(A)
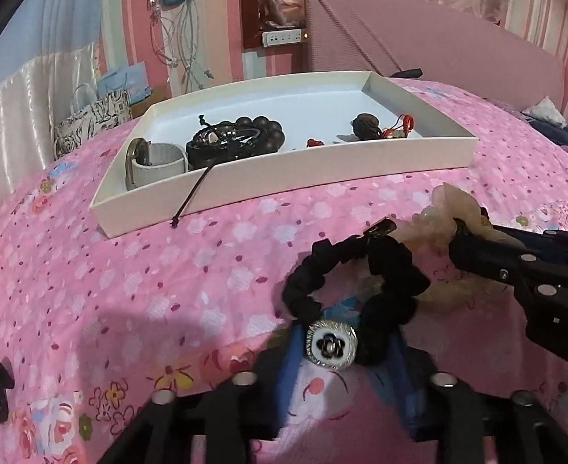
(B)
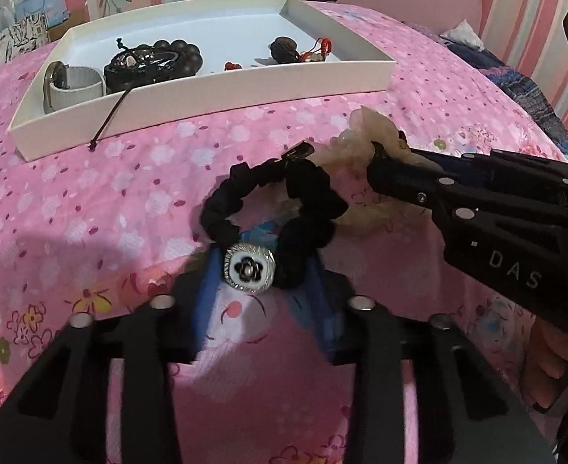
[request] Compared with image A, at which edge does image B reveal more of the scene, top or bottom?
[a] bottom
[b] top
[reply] [a]
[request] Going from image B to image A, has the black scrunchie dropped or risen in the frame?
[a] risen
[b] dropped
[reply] [b]
